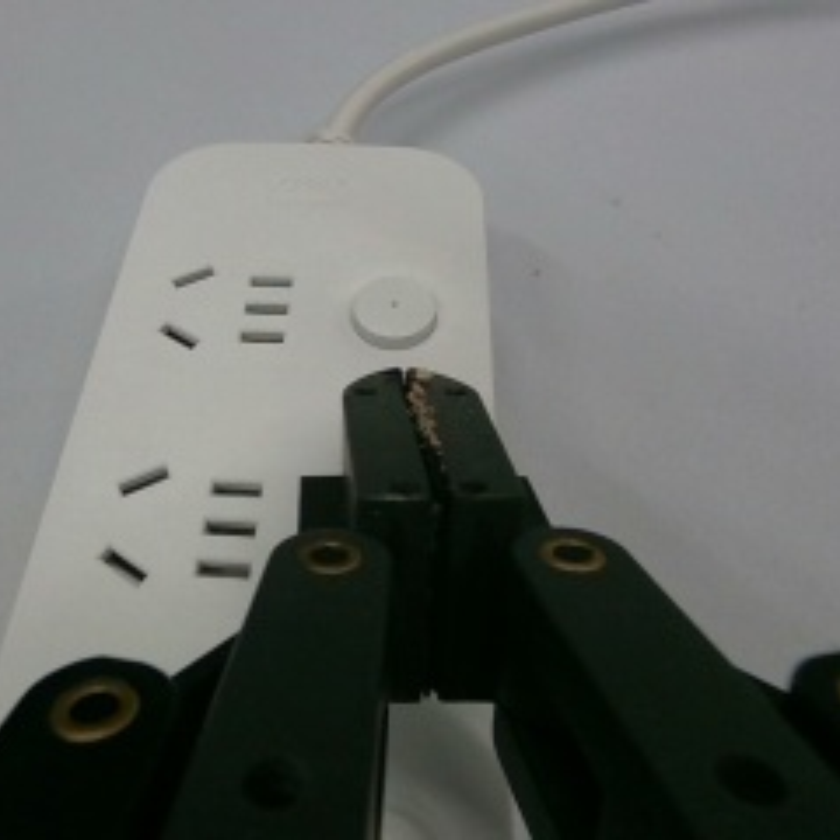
Q1. In the camera's frame, what displacement brings the round button at x=393, y=309 to where the power strip at x=306, y=274 is? Give left/right, up/down and forward/back.
A1. 1.5 centimeters left / 0.7 centimeters up / 0.8 centimeters forward.

Q2. Looking at the gripper camera image, is the round button narrower than 3 centimeters? Yes or no?
A2. Yes.

